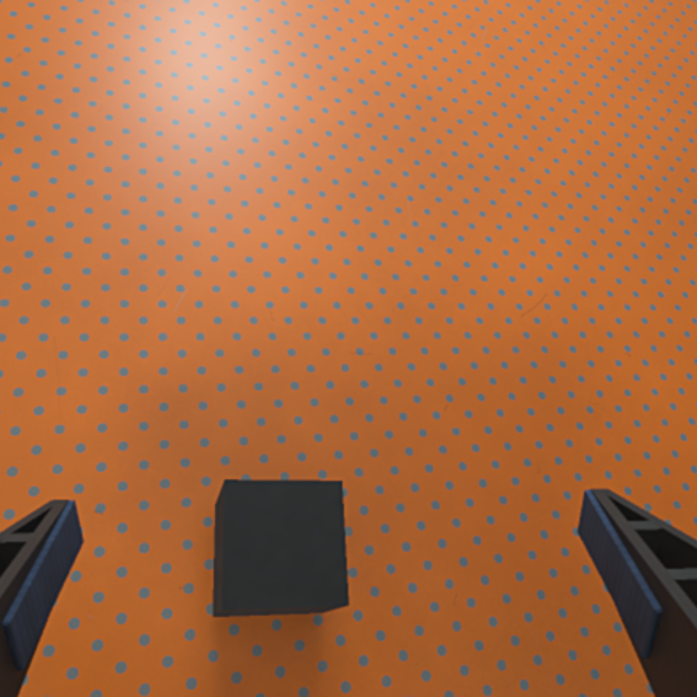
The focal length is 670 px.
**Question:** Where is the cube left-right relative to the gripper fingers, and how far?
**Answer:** 1.3cm to the left

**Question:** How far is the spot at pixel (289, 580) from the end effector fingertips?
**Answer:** roughly 5.0cm

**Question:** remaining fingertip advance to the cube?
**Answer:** roughly 3.2cm

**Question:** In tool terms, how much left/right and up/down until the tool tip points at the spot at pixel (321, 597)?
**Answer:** 0.2cm to the left and 4.6cm down

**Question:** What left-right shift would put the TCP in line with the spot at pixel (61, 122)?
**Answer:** 10.0cm to the left

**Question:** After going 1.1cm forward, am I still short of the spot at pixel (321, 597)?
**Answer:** yes

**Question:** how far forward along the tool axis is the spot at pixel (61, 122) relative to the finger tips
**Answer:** roughly 16.2cm

